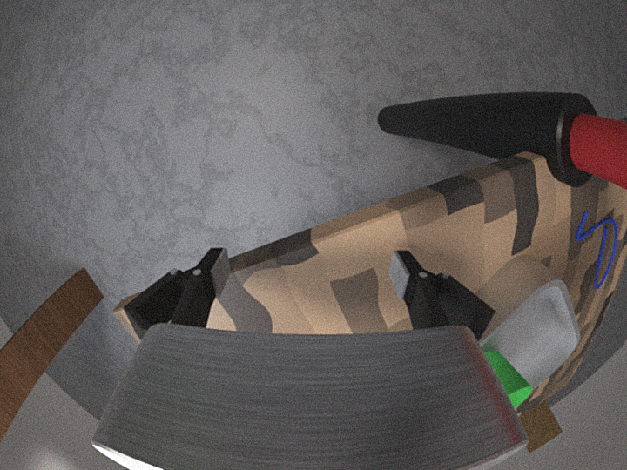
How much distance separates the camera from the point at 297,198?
2.709ft

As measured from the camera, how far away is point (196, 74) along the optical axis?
2.111ft

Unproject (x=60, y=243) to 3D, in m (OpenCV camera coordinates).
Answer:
(-1.354, 0.044, 0.894)

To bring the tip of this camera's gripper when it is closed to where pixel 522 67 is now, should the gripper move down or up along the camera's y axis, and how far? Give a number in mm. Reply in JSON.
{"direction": "up", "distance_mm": 655}

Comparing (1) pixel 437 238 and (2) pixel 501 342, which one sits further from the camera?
(2) pixel 501 342

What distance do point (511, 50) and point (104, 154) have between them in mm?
1607

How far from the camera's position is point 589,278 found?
220 millimetres

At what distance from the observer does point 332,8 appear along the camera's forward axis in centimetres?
56.3

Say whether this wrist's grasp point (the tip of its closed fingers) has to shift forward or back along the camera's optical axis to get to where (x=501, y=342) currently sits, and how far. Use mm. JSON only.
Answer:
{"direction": "forward", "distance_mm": 85}

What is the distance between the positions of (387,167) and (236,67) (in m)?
0.57

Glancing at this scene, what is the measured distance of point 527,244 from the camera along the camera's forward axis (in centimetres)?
19.3

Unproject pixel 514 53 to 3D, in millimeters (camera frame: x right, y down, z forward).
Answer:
(750, -678, 572)

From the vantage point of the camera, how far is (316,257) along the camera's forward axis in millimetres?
195

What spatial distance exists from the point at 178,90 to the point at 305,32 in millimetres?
442

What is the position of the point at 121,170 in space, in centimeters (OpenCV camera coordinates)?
(-73.1, -24.7, 76.3)

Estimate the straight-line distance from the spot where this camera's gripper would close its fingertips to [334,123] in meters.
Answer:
0.67

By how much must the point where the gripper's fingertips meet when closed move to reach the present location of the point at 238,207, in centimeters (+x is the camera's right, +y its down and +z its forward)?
(-25.2, -11.0, 67.2)

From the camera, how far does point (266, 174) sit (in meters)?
0.79

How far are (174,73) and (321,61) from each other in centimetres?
47.8

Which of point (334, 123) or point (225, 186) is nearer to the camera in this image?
point (334, 123)

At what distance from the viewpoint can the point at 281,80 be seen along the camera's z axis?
66.7cm

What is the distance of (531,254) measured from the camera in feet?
0.65

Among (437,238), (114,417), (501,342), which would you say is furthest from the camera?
(501,342)

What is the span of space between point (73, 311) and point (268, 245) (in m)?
1.30

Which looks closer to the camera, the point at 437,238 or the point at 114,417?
the point at 114,417

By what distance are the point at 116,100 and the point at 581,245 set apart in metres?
1.26

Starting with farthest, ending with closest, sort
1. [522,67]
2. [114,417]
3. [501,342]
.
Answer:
[522,67] > [501,342] > [114,417]
